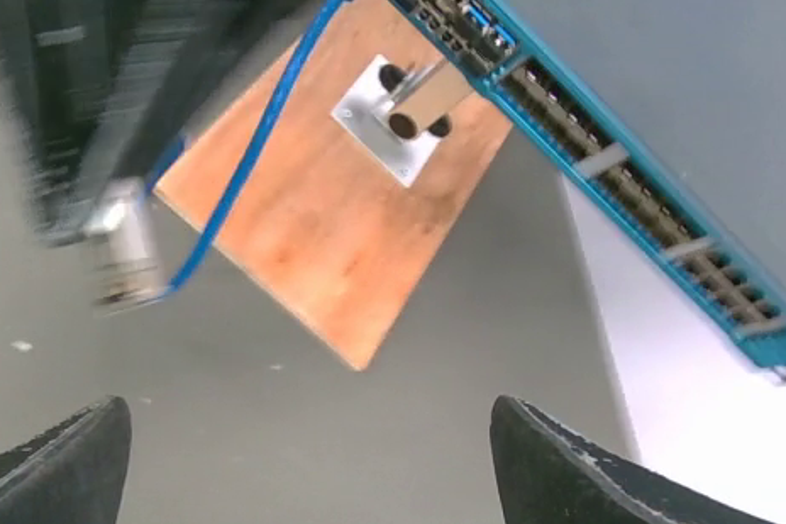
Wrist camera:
What's the distance between the gripper's fingertips and the wooden board located at <344, 217>, in inches? Round it. Don't use digits.
Answer: Eighteen inches
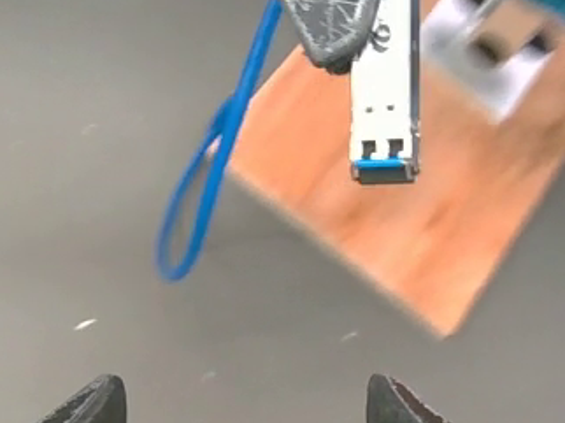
What's the distance between the gripper's fingertips and the plug located at <383, 100>, in inches? Round it. Don't use digits.
Answer: Three inches
